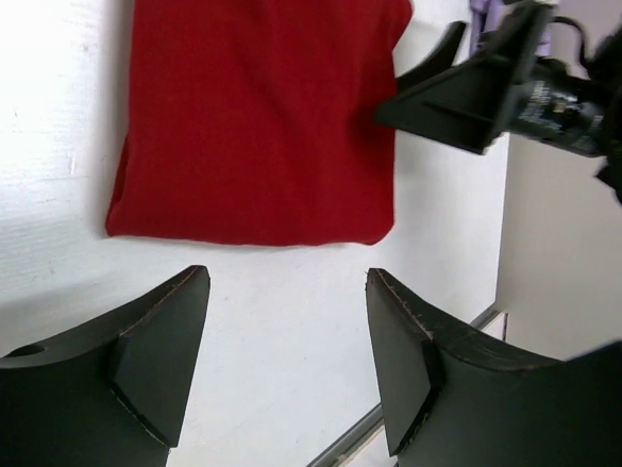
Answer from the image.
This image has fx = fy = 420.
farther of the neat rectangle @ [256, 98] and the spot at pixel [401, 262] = The spot at pixel [401, 262].
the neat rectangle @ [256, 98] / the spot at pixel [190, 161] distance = 2.5 inches.
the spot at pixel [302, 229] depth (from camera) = 12.6 inches.
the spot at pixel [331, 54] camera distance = 11.9 inches.
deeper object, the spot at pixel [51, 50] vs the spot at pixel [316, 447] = The spot at pixel [316, 447].
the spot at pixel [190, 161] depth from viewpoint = 9.2 inches.
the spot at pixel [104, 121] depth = 8.4 inches.
